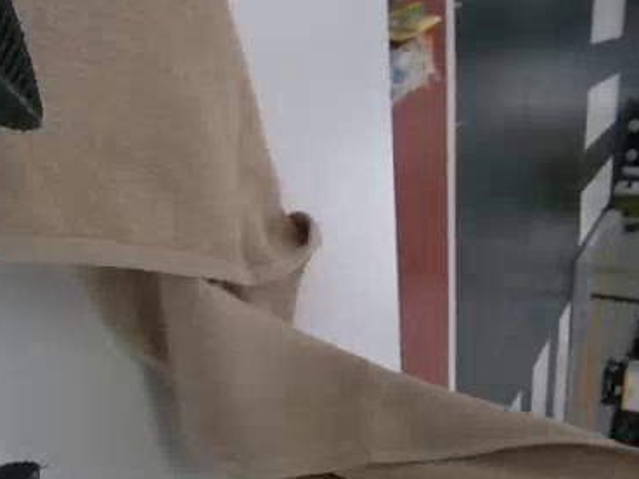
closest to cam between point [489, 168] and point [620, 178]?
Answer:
point [489, 168]
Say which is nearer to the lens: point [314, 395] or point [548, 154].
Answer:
point [314, 395]
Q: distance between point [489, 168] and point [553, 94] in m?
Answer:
about 1.55 m
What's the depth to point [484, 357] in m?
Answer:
about 4.00 m
